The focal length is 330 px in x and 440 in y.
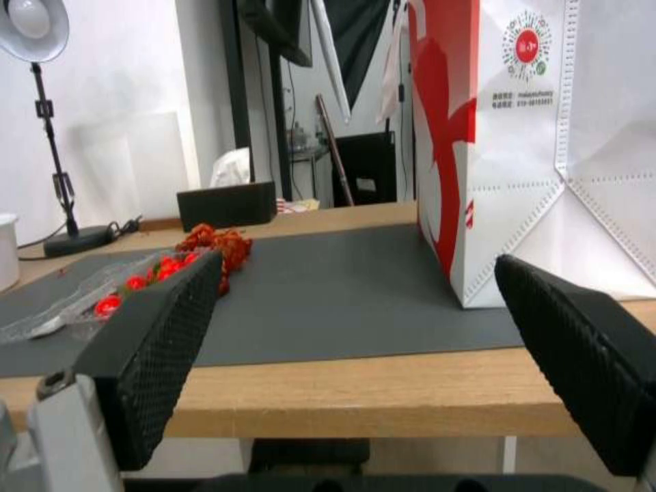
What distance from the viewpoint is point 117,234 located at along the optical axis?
2.866 feet

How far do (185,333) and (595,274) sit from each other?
1.240 feet

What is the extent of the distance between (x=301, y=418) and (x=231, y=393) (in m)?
0.07

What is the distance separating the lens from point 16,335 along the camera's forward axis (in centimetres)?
40.2

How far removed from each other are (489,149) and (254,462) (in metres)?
1.22

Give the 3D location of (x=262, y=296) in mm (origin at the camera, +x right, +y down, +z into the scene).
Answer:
(-89, 53, 441)

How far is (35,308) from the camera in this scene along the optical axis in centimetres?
49.8

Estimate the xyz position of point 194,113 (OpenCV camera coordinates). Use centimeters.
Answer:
(-37.4, -27.1, 91.7)

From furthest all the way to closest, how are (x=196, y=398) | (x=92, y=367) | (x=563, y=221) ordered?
(x=563, y=221)
(x=196, y=398)
(x=92, y=367)

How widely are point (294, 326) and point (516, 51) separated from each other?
0.29 metres

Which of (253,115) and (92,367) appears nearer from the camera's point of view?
(92,367)

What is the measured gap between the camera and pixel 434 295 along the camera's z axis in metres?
0.38

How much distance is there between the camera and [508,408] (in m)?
0.22

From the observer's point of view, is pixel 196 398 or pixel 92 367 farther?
pixel 196 398

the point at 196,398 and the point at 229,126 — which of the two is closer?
the point at 196,398

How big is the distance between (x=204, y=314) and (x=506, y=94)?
311 millimetres

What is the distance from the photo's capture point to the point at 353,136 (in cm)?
285.6

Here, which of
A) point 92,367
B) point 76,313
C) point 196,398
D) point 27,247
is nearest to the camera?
point 92,367

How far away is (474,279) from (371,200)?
2581 millimetres

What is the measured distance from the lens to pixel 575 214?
31.8 centimetres

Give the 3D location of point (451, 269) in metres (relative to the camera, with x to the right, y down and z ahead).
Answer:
(0.138, 0.022, 0.374)

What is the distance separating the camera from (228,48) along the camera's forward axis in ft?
3.21

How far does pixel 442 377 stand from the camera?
258 mm
